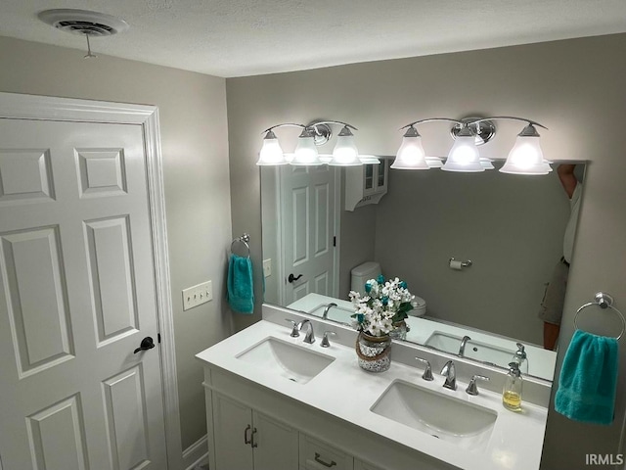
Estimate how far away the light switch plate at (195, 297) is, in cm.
225.0
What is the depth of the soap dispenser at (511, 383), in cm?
158.2
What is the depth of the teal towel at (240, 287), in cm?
234.2
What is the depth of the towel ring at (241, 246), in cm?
237.3
